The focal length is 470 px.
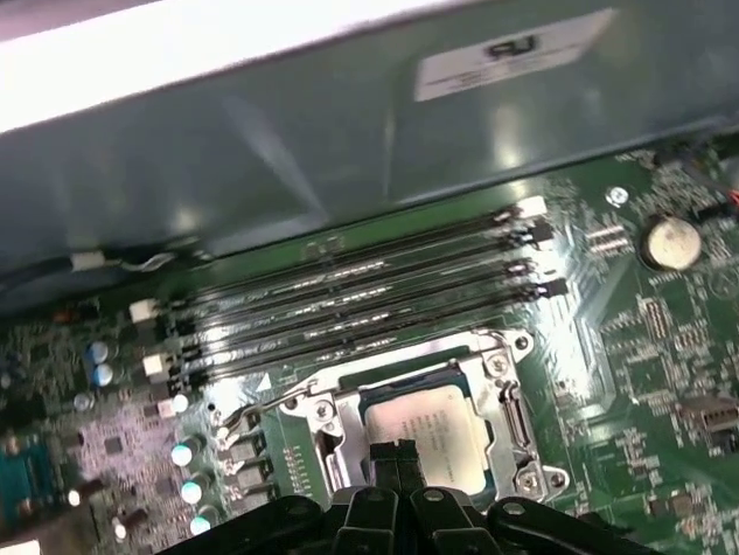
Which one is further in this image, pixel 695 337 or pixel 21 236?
pixel 695 337

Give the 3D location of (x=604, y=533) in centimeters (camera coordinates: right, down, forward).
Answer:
(4.9, 5.4, 9.6)

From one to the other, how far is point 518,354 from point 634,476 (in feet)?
0.22

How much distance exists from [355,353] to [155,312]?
3.01 inches

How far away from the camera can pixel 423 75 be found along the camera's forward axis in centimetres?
7.4

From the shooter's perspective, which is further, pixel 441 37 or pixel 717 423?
pixel 717 423

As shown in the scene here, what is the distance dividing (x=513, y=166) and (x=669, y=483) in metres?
0.14

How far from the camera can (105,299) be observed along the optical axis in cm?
18.7

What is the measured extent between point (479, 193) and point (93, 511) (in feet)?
0.66

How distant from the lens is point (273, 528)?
96 mm

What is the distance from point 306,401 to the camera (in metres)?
0.18

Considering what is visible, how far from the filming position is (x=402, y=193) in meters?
0.17

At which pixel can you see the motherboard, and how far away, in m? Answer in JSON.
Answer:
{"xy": [649, 335], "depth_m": 0.183}

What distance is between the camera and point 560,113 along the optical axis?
11.6 centimetres

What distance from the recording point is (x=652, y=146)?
184 millimetres

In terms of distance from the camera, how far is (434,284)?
183mm

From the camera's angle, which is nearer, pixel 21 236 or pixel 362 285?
pixel 21 236

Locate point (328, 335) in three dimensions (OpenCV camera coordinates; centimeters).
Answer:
(-1.6, 2.3, 18.4)
